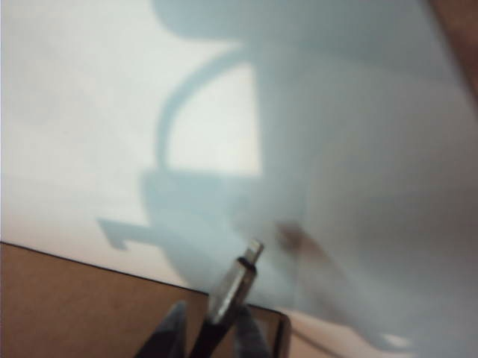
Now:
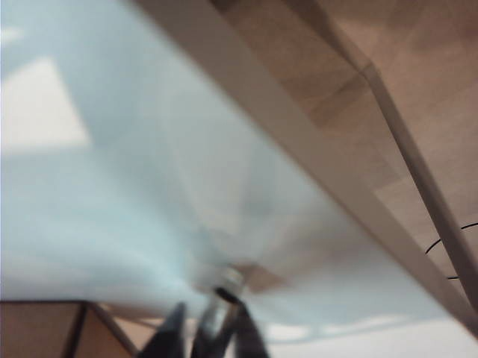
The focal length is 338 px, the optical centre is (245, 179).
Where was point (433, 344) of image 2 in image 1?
out of view
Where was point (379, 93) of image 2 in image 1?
out of view
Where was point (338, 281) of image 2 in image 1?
out of view
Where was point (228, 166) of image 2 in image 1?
out of view
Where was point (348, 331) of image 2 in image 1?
out of view
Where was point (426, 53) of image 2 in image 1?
out of view
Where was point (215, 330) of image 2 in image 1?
moved
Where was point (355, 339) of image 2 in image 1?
out of view
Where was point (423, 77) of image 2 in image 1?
out of view
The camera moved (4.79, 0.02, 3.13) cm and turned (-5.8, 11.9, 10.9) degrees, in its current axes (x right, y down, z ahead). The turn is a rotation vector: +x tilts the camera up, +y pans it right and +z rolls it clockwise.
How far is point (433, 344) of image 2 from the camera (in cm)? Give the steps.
Same point in image 1: out of view, so can't triangulate
Estimated depth ~ 15.2 cm
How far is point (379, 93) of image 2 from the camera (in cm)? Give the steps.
Same point in image 1: out of view, so can't triangulate
Estimated depth ~ 90.3 cm
